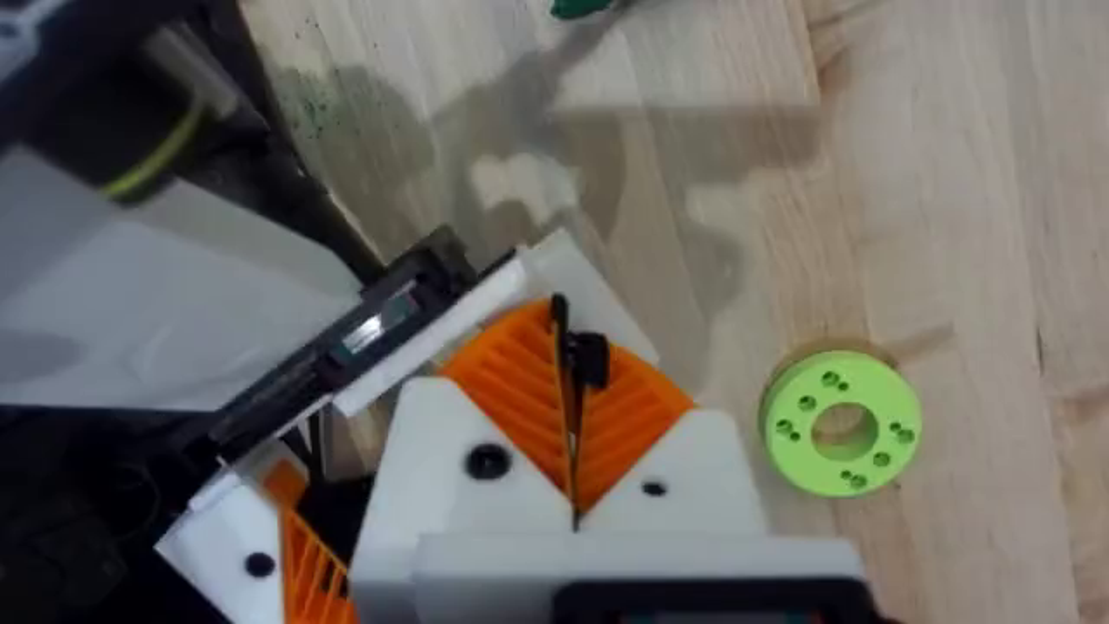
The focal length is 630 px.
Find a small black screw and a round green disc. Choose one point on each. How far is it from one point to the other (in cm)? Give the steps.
Small black screw: pixel (487, 460), depth ~ 14.3 cm
Round green disc: pixel (844, 467), depth ~ 37.2 cm
Gap across the image ~ 19.2 cm
Depth gap = 37.2 - 14.3 = 22.9 cm
Distance = sqrt(gap across the image**2 + depth gap**2) = sqrt(19.2**2 + 22.9**2) = 29.9 cm
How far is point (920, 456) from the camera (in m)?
0.388
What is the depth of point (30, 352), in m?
0.127
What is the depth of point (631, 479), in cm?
14.5
